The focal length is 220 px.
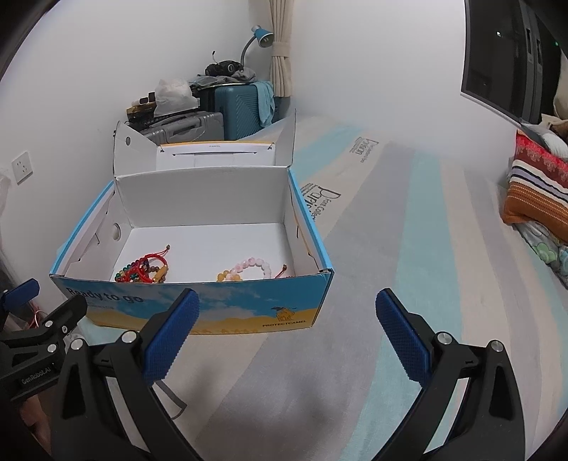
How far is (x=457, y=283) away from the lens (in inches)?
13.29

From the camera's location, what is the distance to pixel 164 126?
0.641 metres

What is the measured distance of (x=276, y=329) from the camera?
258 mm

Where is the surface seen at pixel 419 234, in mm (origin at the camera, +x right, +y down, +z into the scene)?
(310, 7, 460)

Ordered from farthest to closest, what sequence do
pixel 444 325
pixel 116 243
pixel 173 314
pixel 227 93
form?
pixel 227 93
pixel 116 243
pixel 444 325
pixel 173 314

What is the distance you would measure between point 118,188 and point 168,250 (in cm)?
16.1

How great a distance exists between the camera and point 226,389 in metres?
0.195

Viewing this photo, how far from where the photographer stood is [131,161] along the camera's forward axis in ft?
1.195

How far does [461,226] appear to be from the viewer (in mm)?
512

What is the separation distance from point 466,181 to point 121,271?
1.244 meters

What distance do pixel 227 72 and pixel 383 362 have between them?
1196 millimetres

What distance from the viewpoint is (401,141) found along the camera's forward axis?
992 millimetres

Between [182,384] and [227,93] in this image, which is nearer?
[182,384]

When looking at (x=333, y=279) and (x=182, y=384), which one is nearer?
(x=182, y=384)

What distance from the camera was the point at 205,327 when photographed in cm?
23.1

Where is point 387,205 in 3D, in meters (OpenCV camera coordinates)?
(0.266, -0.071, 0.554)

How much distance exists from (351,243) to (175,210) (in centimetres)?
34.5

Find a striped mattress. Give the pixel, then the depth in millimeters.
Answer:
[408,284], 336 millimeters
